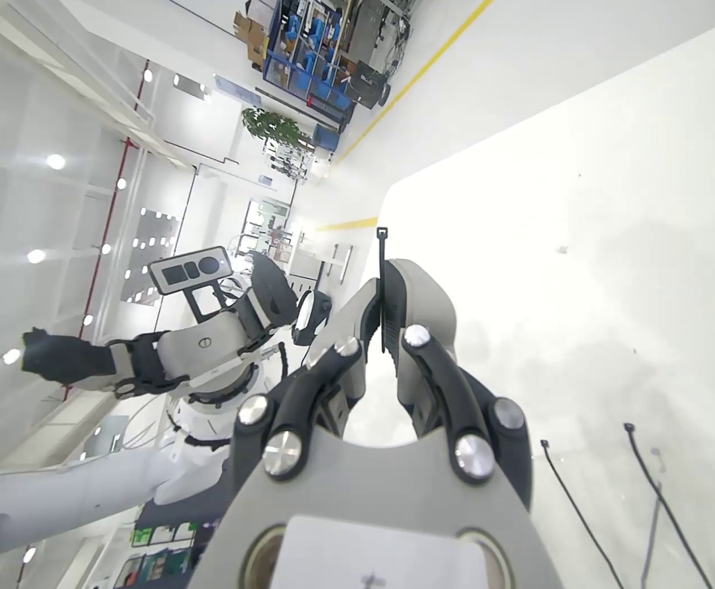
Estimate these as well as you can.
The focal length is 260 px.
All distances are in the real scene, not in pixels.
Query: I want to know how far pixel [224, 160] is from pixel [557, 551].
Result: My estimate is 7.29 meters.
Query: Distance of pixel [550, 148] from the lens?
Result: 0.26 meters or so.
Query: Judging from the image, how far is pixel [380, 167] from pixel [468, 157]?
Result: 2.62 meters
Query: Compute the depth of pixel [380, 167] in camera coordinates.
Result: Somewhere near 2.70 meters.
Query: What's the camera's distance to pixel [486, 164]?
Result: Looks like 0.35 meters.
